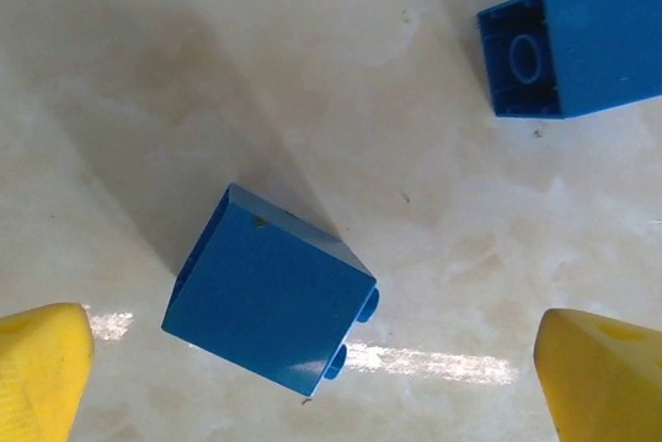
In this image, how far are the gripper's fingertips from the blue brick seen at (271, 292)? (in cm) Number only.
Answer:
1.7
